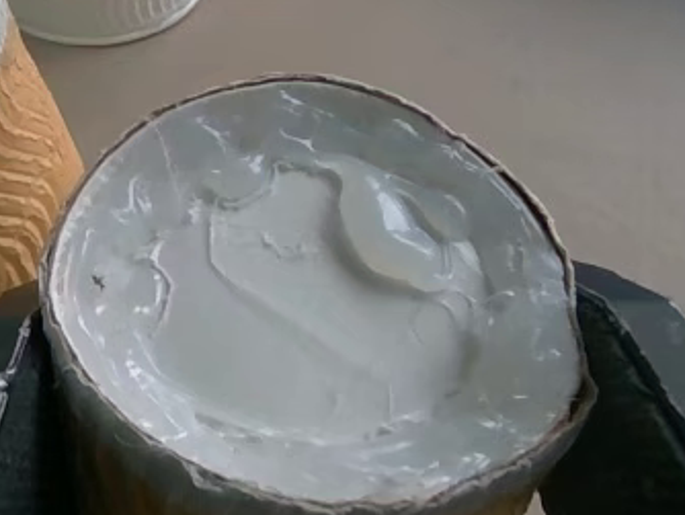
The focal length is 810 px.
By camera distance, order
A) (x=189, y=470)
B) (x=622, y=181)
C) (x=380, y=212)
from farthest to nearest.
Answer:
(x=622, y=181)
(x=380, y=212)
(x=189, y=470)

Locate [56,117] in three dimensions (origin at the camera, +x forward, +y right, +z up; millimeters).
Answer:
(141, -52, 25)

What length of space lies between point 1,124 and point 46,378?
0.060 metres

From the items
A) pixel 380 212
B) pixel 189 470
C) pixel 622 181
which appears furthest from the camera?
pixel 622 181

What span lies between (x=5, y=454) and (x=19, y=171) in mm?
75

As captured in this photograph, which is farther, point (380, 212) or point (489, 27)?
point (489, 27)

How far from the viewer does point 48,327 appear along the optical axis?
73mm

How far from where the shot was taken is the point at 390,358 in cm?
7.7

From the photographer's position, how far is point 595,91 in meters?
0.239

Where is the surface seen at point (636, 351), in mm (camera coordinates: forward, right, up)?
(78, 26, -8)

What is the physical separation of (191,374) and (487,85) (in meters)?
0.185

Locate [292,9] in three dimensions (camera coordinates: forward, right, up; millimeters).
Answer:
(255, -16, 79)

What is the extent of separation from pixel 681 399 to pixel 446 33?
19.6cm

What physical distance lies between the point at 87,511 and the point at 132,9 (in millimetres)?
186

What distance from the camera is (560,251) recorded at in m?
0.085

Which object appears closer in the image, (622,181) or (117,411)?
(117,411)

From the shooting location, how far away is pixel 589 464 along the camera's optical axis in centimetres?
8.5

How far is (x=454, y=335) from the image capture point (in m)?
0.079

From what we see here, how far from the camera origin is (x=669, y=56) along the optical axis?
25.0 centimetres

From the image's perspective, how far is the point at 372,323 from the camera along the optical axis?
0.260 feet

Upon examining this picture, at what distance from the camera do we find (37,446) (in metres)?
0.076

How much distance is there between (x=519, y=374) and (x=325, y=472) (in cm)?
2.1

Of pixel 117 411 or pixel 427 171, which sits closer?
pixel 117 411
